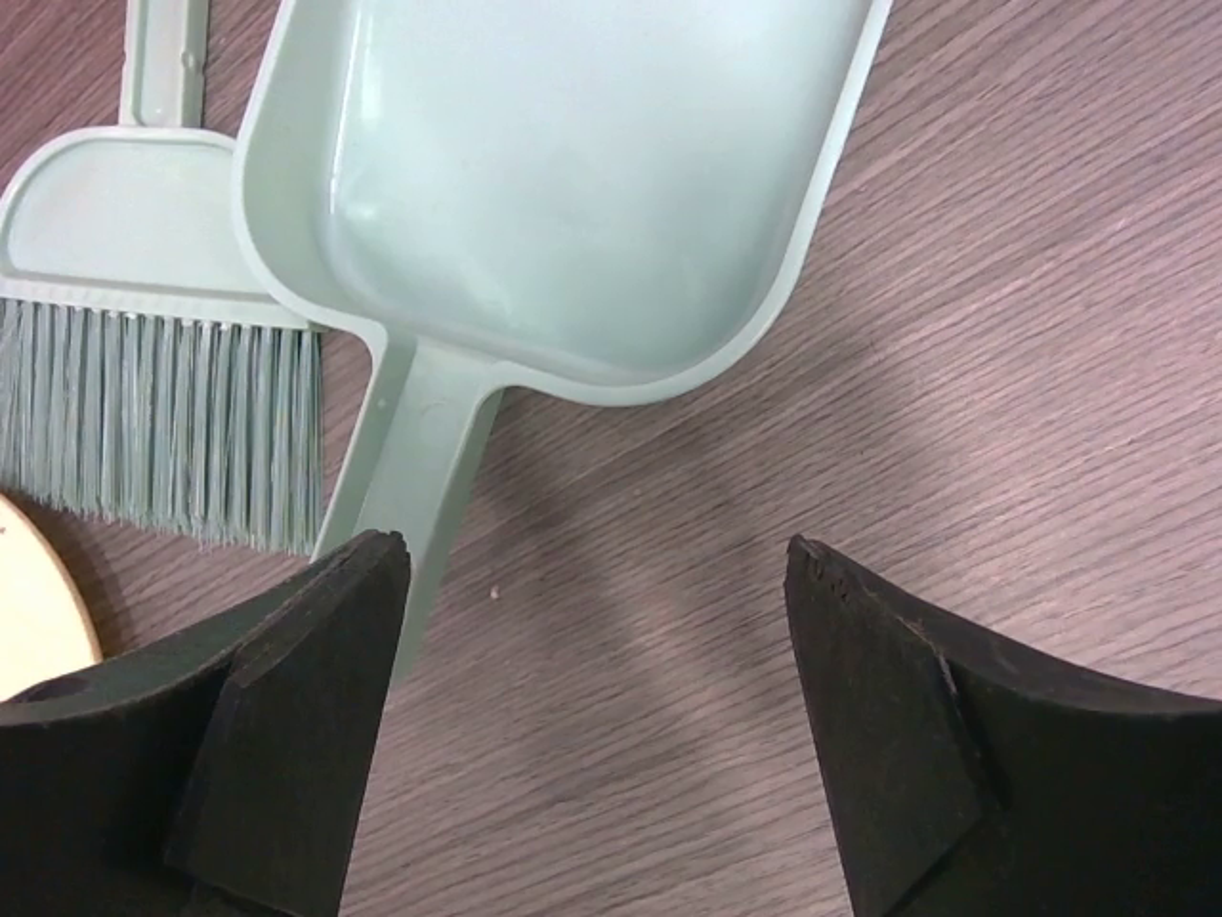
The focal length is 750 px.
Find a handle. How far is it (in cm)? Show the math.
Location: (167, 29)
Edge pixels: (124, 60), (202, 65)
Apparent size = √((202 − 124)² + (65 − 60)²) = 78 px
True size ≈ 2.3 cm
Depth = focal length × true size / apparent size = 750 × 2.3 / 78 = 22.1 cm
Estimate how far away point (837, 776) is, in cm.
11.7
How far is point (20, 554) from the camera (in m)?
0.233
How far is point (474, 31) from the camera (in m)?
0.189
